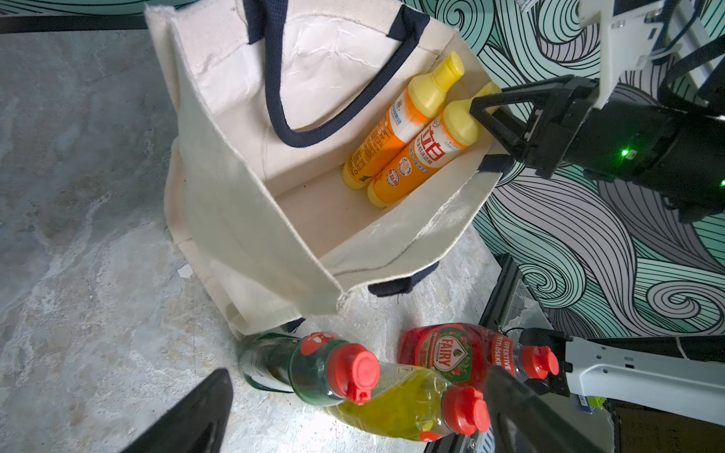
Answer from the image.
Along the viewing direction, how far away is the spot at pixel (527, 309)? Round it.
64 cm
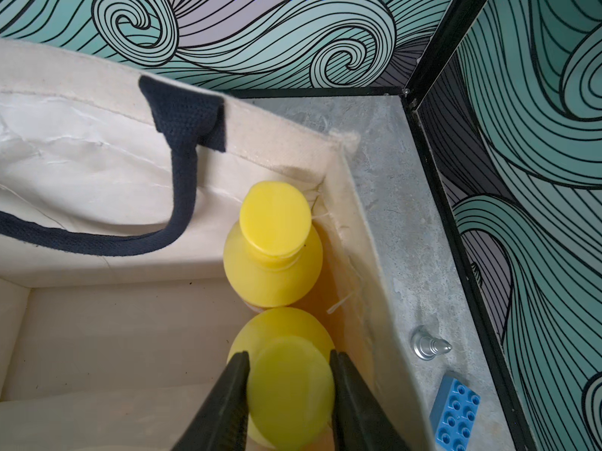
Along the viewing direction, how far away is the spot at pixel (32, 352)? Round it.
25 cm
